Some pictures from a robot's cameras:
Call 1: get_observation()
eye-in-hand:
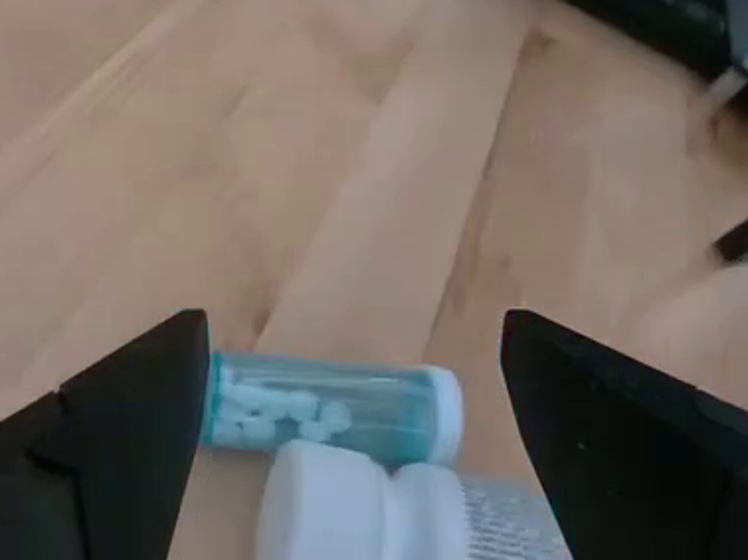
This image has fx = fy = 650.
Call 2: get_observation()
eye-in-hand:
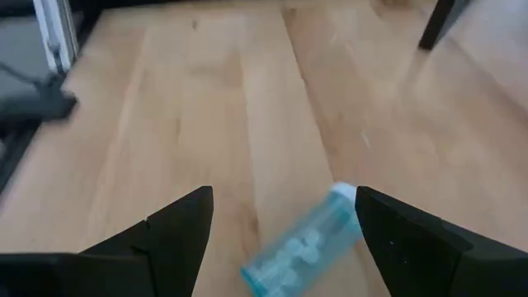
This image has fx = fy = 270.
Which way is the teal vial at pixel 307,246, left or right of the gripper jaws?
Looks like right.
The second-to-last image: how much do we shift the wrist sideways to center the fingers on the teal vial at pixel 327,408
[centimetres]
It's 0.4 centimeters left.
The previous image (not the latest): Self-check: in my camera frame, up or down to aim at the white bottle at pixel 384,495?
Down, in the camera frame.
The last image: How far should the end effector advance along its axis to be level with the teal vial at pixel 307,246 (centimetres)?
0.8 centimeters more.
